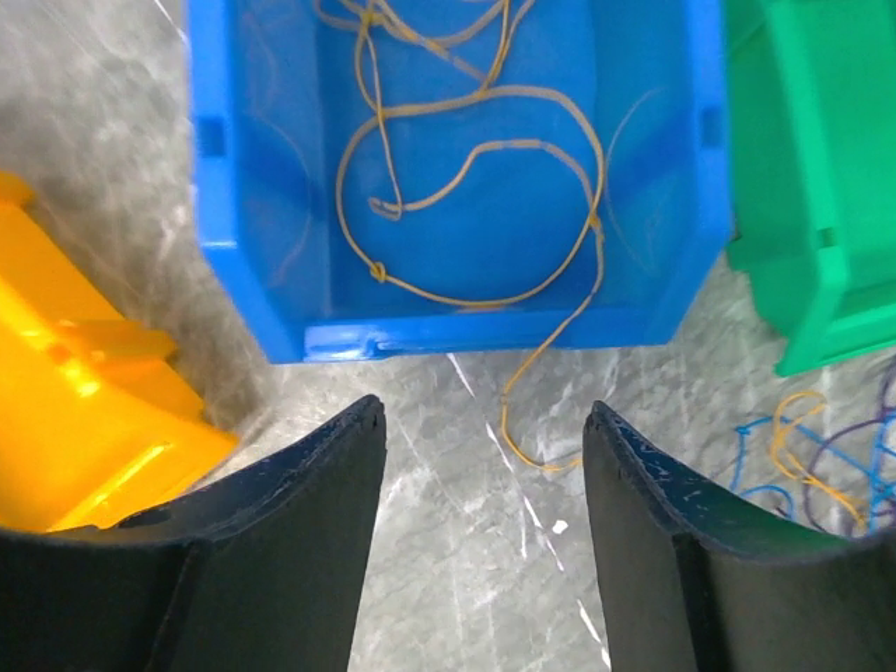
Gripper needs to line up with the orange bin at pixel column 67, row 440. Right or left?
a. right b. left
b.
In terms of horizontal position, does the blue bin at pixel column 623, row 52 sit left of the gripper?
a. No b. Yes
a.
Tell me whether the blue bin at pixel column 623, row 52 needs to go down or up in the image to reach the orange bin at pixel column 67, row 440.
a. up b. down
b.
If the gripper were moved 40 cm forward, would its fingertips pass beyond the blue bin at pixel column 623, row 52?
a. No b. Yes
b.
